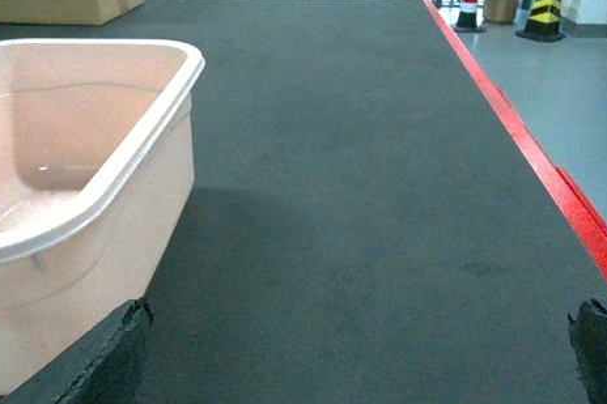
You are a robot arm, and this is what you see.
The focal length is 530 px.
Operator: gripper to the box at column 13, row 290: go left or go right? Format: JSON
Robot: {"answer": "left"}
Operator: I'd like the distance from the camera to the box at column 13, row 290. Report lengths in centimetres. Roughly is fine. Format: JSON
Robot: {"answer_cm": 26}
